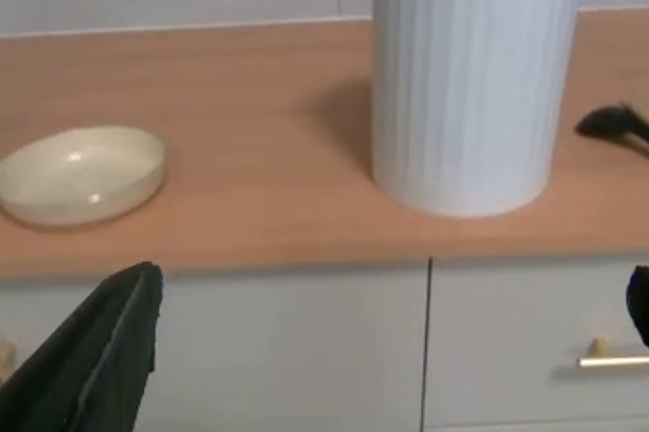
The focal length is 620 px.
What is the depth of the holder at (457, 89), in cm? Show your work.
Actual size ≈ 13.1 cm
Opposite edges: (372, 89), (564, 89)
Size in the image = 564 - 372 = 192 px
Depth = focal length · actual size / size in the image = 620 · 13.1 / 192 = 42.3 cm
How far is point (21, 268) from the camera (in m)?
0.433
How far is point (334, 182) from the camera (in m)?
0.497
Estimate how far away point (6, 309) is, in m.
0.486
